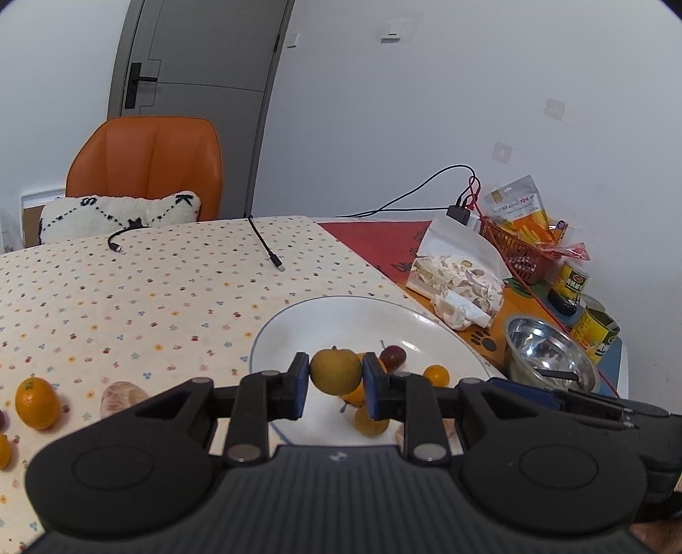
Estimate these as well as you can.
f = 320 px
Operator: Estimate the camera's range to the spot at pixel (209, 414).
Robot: About 0.084 m
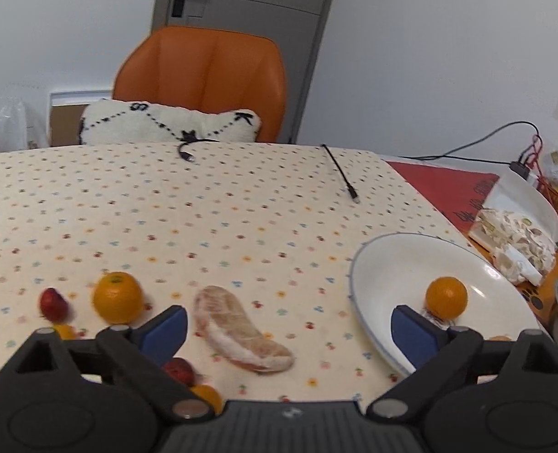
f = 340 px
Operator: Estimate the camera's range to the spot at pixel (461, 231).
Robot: About 0.465 m
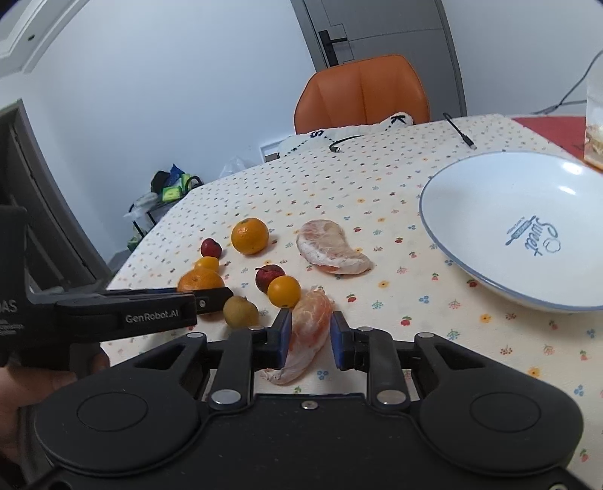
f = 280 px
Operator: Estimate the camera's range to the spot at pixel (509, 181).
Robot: About 0.223 m
